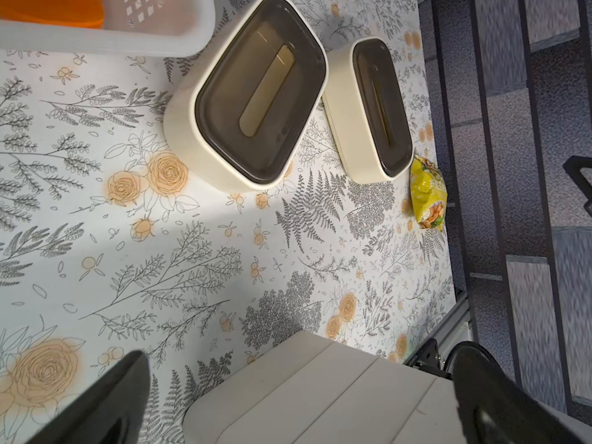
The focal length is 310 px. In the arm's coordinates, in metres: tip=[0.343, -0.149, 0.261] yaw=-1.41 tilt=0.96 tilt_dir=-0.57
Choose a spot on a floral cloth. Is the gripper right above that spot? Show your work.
Floral cloth: at (43, 249)
Going straight down, the gripper lands at: (103, 290)
Offset right in the image ≈ -0.044 m
Offset up in the image ≈ 0.033 m
Image right, in the arm's axes = (cos(yaw), sin(yaw)) = (cos(-1.41), sin(-1.41)) = (0.160, -0.987)
Image up, in the arm's axes = (-sin(yaw), cos(yaw)) = (0.987, 0.160)
Move = offset right × image right + offset up × image up = -0.044 × (0.160, -0.987) + 0.033 × (0.987, 0.160) = (0.026, 0.049) m
Target = tip + move = (0.343, -0.149) + (0.026, 0.049) = (0.369, -0.100) m
Length of the move = √(0.026² + 0.049²) = 0.055 m
Lined up (within 0.02 m)? 0.055 ≥ 0.02, so no
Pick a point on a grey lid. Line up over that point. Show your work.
Grey lid: at (260, 92)
Going straight down, the gripper lands at: (103, 290)
Offset right in the image ≈ 0.106 m
Offset up in the image ≈ 0.178 m
Image right, in the arm's axes = (cos(yaw), sin(yaw)) = (cos(-1.41), sin(-1.41)) = (0.160, -0.987)
Image up, in the arm's axes = (-sin(yaw), cos(yaw)) = (0.987, 0.160)
Move = offset right × image right + offset up × image up = 0.106 × (0.160, -0.987) + 0.178 × (0.987, 0.160) = (0.193, -0.076) m
Target = tip + move = (0.343, -0.149) + (0.193, -0.076) = (0.536, -0.225) m
Length of the move = √(0.193² + (-0.076)²) = 0.207 m
Lined up before moving (within 0.02 m)? 0.207 ≥ 0.02, so no
